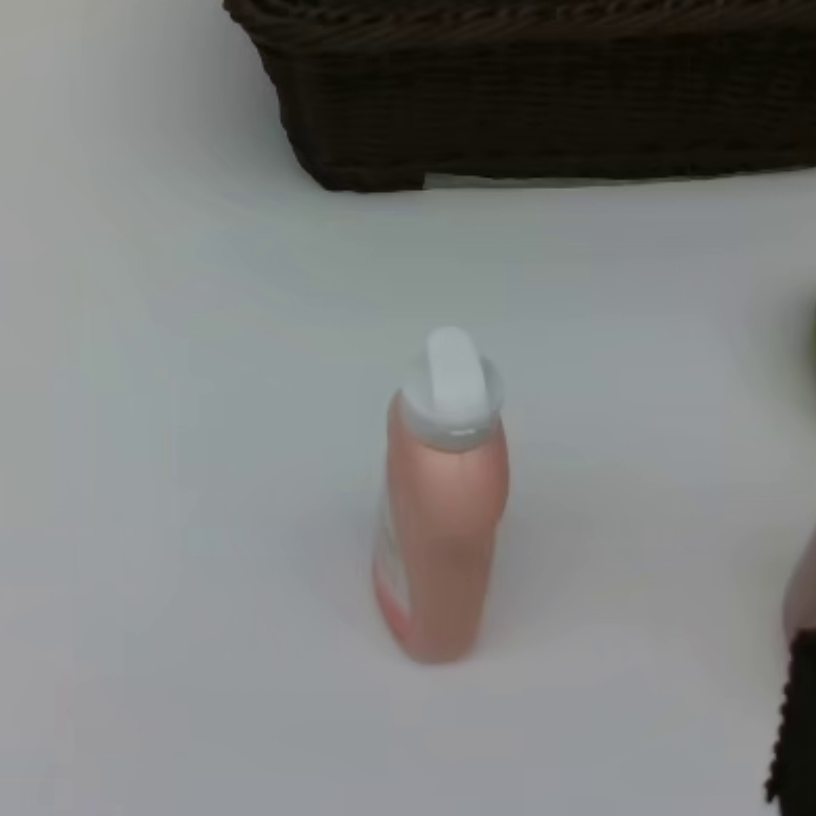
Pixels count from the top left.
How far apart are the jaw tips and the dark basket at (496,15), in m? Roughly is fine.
Distance is 0.37 m.
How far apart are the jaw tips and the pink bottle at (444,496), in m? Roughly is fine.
Distance is 0.22 m.
